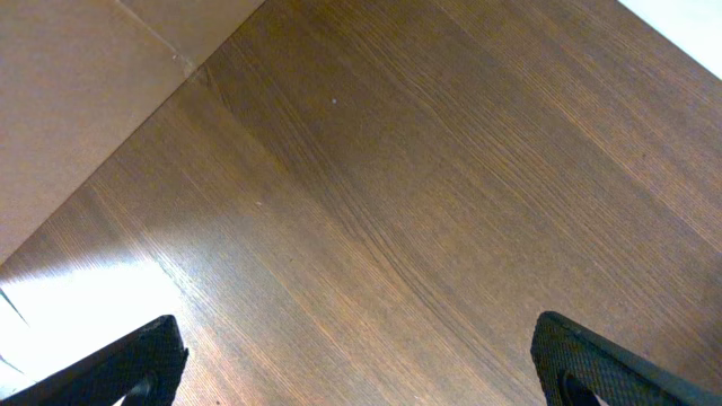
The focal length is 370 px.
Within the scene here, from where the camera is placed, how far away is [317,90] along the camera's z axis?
18.19 inches

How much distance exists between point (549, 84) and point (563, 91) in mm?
18

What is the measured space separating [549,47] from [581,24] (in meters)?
0.048

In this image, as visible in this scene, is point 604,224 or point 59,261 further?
point 59,261

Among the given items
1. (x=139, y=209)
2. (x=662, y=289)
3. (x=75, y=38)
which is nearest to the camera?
(x=75, y=38)

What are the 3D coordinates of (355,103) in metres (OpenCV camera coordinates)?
(-0.008, -0.125, 0.455)

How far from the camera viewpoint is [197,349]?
0.444 meters

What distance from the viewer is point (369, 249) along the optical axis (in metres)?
0.434

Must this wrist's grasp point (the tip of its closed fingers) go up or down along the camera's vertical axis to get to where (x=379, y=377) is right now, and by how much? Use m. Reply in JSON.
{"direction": "down", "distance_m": 0.165}

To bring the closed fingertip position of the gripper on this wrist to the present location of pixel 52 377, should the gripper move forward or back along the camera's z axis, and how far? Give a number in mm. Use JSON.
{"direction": "back", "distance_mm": 31}

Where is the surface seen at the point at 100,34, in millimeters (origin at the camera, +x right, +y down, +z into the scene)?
(-259, -168, 360)

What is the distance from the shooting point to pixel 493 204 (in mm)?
425

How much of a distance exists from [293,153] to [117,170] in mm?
239

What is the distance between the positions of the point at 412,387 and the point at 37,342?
48.0 cm

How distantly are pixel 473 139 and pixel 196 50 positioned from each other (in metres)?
0.362

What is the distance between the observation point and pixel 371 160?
1.461 feet

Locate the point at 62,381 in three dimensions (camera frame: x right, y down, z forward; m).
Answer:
(-0.050, 0.030, 0.061)

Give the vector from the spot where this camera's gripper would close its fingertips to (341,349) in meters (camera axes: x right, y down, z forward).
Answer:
(-0.023, 0.135, 0.330)

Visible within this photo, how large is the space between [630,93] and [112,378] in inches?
20.90

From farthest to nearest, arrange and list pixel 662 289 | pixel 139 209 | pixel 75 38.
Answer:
pixel 139 209
pixel 662 289
pixel 75 38

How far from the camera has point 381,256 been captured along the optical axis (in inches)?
17.00

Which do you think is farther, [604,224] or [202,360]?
[202,360]

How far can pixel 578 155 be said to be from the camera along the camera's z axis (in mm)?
422

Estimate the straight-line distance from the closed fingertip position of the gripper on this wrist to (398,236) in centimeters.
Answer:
34.0

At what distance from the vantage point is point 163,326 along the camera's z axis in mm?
86

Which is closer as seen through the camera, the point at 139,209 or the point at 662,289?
the point at 662,289

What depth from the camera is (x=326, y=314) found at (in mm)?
432
